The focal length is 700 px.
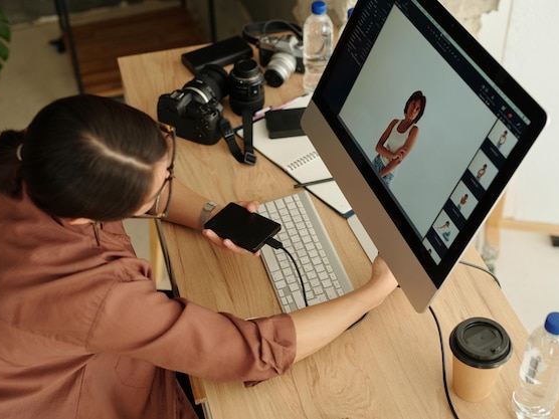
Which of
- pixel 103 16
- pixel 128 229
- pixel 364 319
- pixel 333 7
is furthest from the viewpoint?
pixel 103 16

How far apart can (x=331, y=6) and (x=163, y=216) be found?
109cm

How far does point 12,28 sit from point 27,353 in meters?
2.82

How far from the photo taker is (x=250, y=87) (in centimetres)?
157

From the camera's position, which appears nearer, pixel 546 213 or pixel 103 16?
pixel 546 213

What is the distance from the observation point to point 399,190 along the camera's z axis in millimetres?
1094

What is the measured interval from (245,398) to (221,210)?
38cm

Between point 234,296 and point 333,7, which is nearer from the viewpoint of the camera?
point 234,296

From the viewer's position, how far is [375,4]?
3.81 ft

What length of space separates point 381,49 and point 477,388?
1.82 ft

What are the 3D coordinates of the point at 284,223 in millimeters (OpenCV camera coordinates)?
(9, 27, 1346)

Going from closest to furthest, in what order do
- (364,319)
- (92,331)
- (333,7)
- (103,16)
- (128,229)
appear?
(92,331)
(364,319)
(333,7)
(128,229)
(103,16)

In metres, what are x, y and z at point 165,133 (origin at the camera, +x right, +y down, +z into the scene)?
(-0.18, -0.12, 1.10)

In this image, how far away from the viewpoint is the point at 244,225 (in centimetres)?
128

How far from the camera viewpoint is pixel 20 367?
3.45ft

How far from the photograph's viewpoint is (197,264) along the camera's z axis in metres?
1.28

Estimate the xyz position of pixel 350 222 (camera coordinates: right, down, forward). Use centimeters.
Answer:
(14, 3, 135)

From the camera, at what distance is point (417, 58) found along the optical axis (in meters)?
1.06

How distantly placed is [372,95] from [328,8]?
38.4 inches

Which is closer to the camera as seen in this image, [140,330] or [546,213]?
[140,330]

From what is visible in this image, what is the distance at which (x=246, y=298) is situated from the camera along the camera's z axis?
122 cm

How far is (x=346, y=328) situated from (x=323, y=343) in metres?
0.05

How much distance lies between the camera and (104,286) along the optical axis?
982 millimetres
